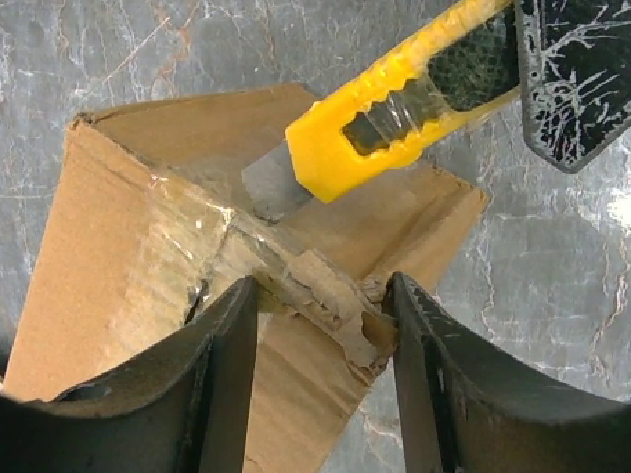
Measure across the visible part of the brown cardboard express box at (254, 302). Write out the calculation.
True size ≈ 10.4 cm
Edge pixels: (60, 180), (373, 378)
Size in pixels = √((373 - 60)² + (378 - 180)²) = 370 px
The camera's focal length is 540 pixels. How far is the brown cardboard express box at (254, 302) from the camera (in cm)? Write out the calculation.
Distance from the camera = focal length · true size / size in pixels = 540 · 10.4 / 370 = 15.2 cm
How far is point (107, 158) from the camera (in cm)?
14.8
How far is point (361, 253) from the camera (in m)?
0.158
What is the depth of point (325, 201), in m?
0.139
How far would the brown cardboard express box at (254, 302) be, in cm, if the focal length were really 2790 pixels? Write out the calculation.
Distance from the camera = focal length · true size / size in pixels = 2790 · 10.4 / 370 = 78.4 cm
